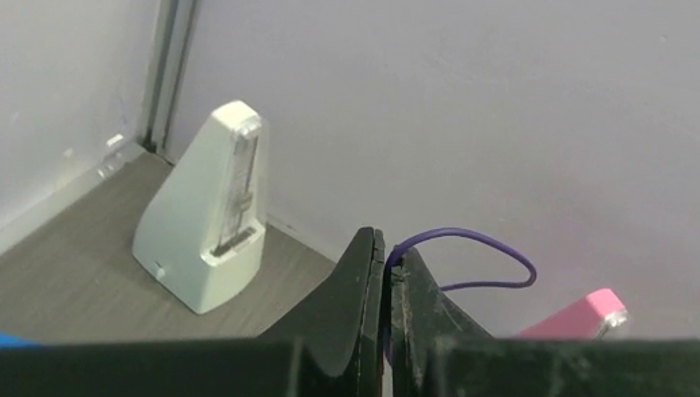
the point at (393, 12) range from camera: 573 millimeters.
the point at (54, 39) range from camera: 520 millimeters.
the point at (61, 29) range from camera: 519 millimeters.
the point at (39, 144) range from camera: 582 millimeters.
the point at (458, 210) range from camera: 661 millimeters.
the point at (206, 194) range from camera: 528 millimeters.
